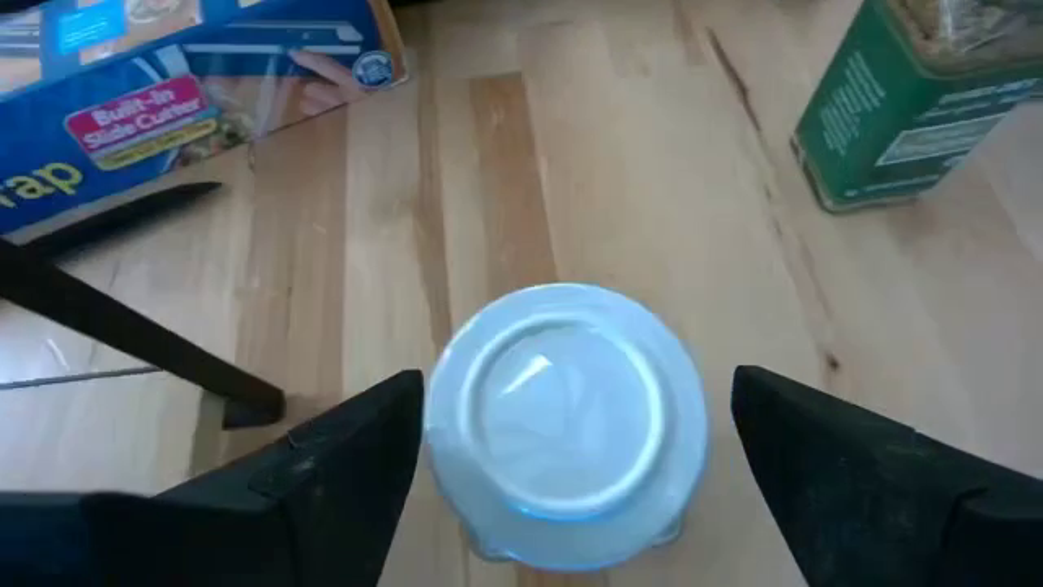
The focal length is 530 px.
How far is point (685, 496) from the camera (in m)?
0.077
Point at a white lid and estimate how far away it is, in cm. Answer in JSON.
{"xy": [567, 414], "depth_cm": 8.3}
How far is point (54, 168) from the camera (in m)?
0.227
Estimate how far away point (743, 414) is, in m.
0.101
